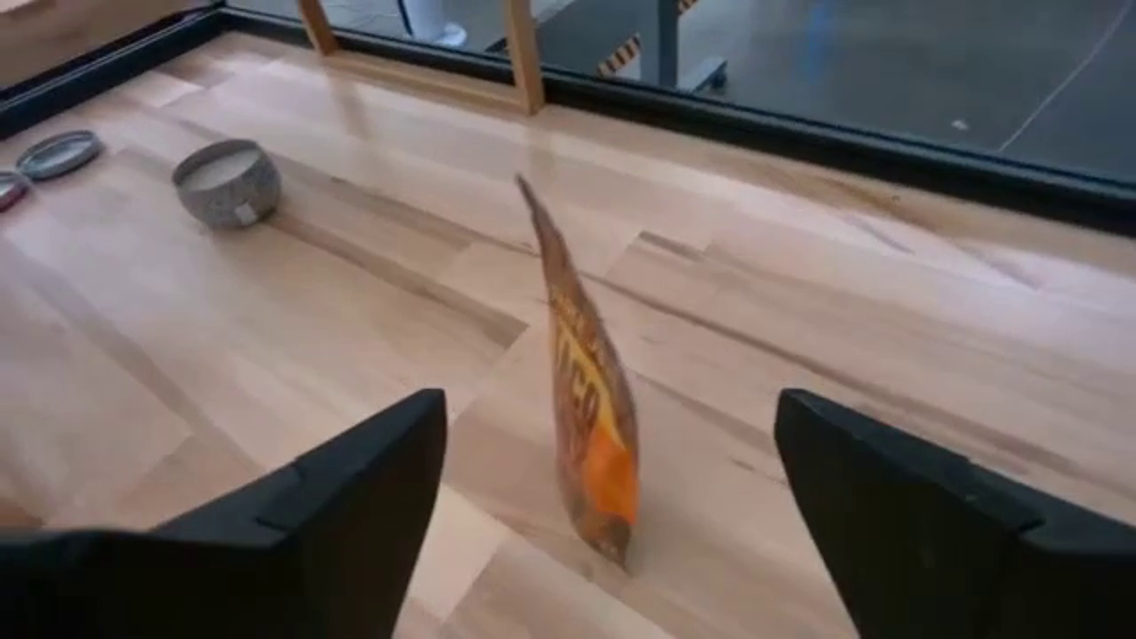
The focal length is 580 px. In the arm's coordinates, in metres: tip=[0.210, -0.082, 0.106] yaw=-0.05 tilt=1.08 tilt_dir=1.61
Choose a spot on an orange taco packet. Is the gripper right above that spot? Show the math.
Orange taco packet: at (597, 432)
Where the gripper would land: (654, 599)
Offset right in the picture ≈ -0.010 m
Offset up in the picture ≈ 0.025 m
Picture right, in the arm's axes = (cos(yaw), sin(yaw)) = (cos(-0.05), sin(-0.05)) = (0.999, -0.050)
Picture up, in the arm's axes = (-sin(yaw), cos(yaw)) = (0.050, 0.999)
Move = offset right × picture right + offset up × picture up = -0.010 × (0.999, -0.050) + 0.025 × (0.050, 0.999) = (-0.009, 0.025) m
New position = tip + move = (0.210, -0.082) + (-0.009, 0.025) = (0.201, -0.057) m
Distance to move = √((-0.009)² + 0.025²) = 0.027 m
Lined up (within 0.02 m)? 0.027 ≥ 0.02, so no
